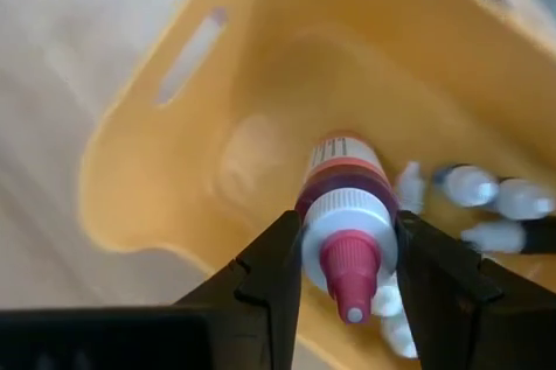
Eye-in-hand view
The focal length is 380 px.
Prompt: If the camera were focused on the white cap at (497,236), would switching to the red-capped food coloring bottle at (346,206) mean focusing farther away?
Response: no

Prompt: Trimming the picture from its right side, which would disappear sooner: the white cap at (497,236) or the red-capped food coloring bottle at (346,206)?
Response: the white cap

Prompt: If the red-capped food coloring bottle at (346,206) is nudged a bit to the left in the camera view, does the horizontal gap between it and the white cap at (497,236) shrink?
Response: no

